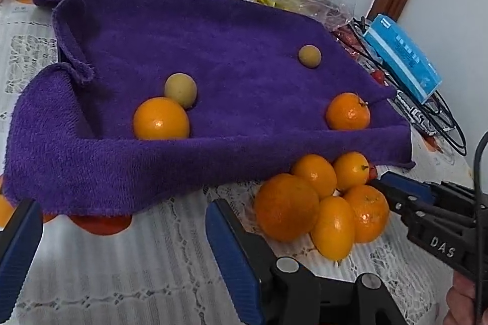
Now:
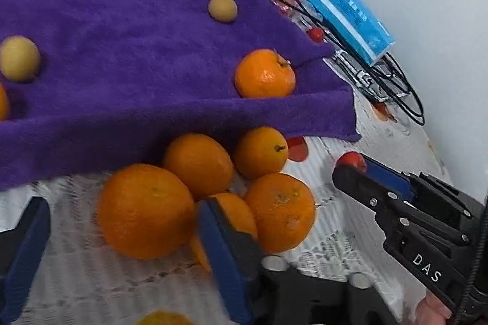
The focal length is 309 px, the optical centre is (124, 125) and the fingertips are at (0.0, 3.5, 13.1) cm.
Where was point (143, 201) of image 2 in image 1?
[293, 195]
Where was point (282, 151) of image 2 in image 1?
[366, 170]
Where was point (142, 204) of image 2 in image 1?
[292, 198]
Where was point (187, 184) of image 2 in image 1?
[314, 187]
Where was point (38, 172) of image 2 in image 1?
[215, 178]
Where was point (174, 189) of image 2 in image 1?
[309, 189]
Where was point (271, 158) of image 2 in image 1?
[358, 175]
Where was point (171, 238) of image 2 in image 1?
[305, 225]
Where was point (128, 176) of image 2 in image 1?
[281, 180]
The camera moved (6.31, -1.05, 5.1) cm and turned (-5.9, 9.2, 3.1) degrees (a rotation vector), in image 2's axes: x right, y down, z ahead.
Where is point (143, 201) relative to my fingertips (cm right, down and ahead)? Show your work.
In image 1: (293, 195)
Lens distortion: too large to triangulate
Estimated depth ≈ 11.7 cm
Right of the camera = (x - centre x) · depth / focal length = (143 - 124) · 11.7 / 309 = 0.7 cm
Down from the camera = (y - centre y) · depth / focal length = (201 - 125) · 11.7 / 309 = 2.9 cm
Offset = (right, down, depth) - fingertips = (0.7, 2.9, 11.7) - (0.0, 3.5, 13.1) = (0.7, -0.6, -1.4) cm
Between the fingers? yes
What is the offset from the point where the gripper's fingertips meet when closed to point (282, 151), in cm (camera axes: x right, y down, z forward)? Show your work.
In image 1: (366, 170)
Lens distortion: too large to triangulate
Estimated depth ≈ 15.5 cm
Right of the camera ≈ 8.7 cm
Down from the camera ≈ 1.4 cm
Offset = (right, down, depth) - fingertips = (8.7, 1.4, 15.5) - (0.0, 3.5, 13.1) = (8.7, -2.1, 2.4) cm
Between the fingers? no
